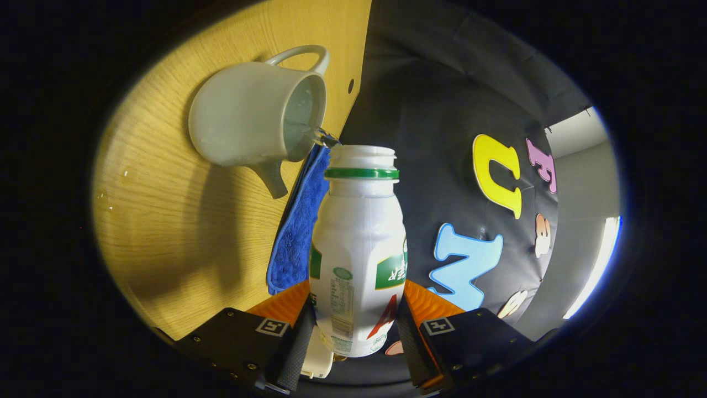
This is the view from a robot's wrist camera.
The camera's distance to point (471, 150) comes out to 18in.
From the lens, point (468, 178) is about 17in away.
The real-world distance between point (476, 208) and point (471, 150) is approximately 9in.
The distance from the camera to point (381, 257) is 3in.
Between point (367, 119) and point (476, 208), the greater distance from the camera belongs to point (367, 119).
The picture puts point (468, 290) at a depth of 15in.
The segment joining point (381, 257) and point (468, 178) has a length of 20in.
